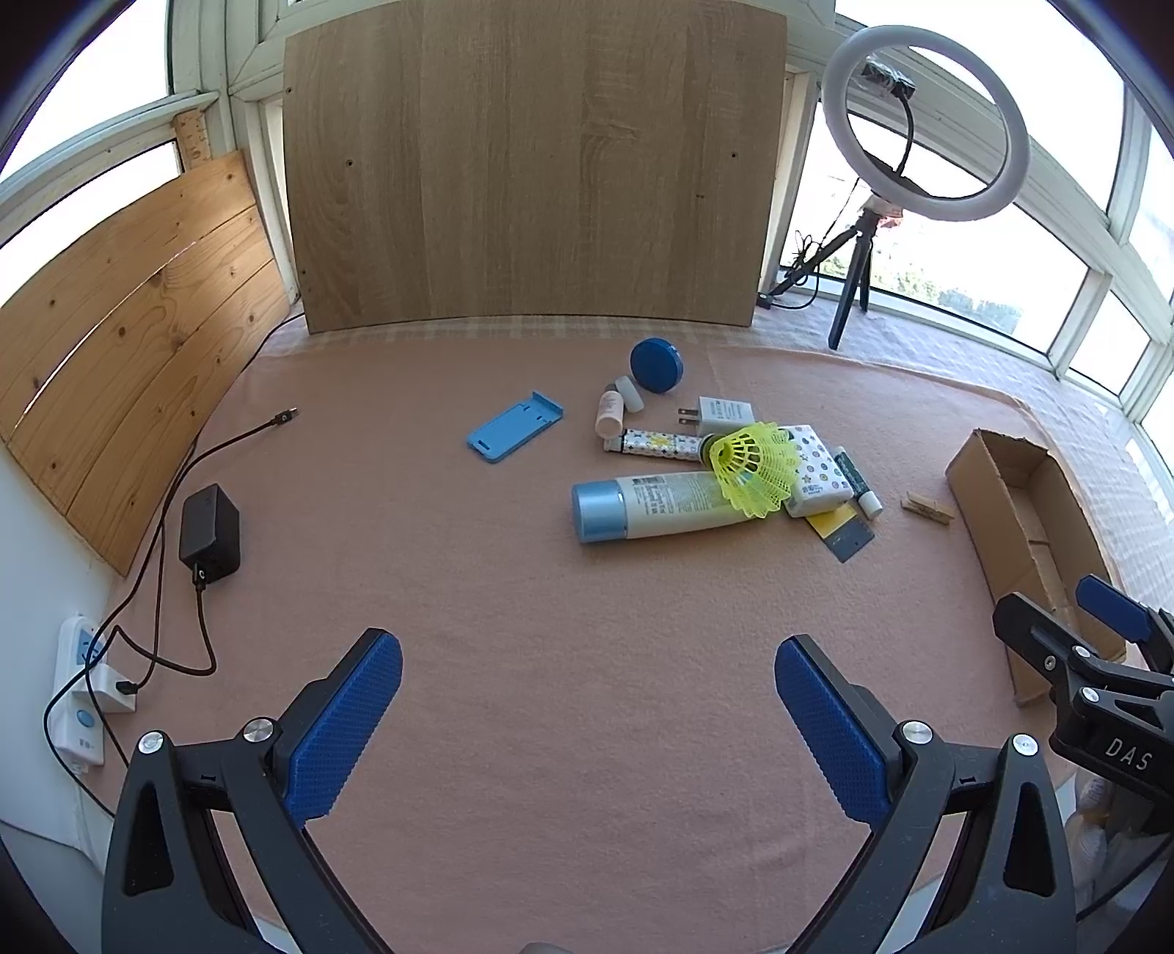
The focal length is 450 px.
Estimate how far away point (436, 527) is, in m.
0.304
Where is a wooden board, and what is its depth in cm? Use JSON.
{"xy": [495, 157], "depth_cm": 35.8}
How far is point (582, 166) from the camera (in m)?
0.370
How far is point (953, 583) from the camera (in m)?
0.286
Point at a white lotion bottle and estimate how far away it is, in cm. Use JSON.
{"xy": [625, 508], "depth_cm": 28.6}
